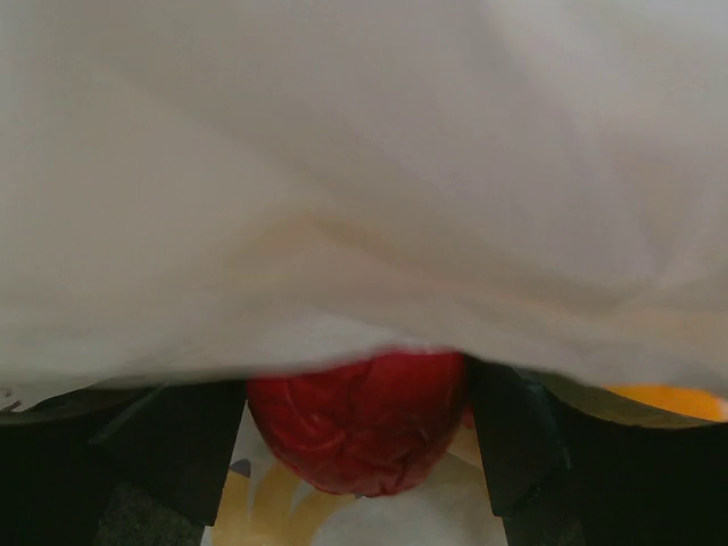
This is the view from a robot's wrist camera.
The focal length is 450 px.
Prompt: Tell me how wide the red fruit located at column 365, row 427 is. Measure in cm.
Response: 5.4 cm

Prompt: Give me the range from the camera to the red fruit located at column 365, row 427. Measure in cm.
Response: 11.8 cm

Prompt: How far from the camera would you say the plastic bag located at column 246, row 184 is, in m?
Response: 0.162 m

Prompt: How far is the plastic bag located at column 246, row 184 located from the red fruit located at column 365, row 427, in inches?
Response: 3.8 in

